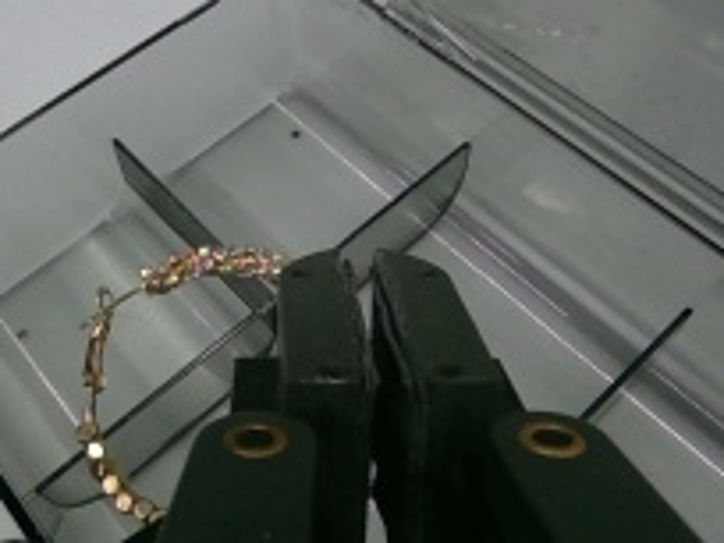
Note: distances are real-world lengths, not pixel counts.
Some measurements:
Say how far the point at 441,44 is from the point at 228,299. Answer in a sentence.
Answer:
From the point at 441,44 to the point at 228,299 it is 7.6cm.
Along the viewing direction, how far away is the point at 487,285? Answer in a sentence.
Answer:
The point at 487,285 sits 18.7cm from the camera.
Can you tell if the point at 509,402 is closer to the camera than the point at 441,44? Answer yes or no.
Answer:
yes
What distance is the point at 228,299 from the camera at? Answer in a sentence.
Answer:
The z-distance from the camera to the point at 228,299 is 18.4cm.
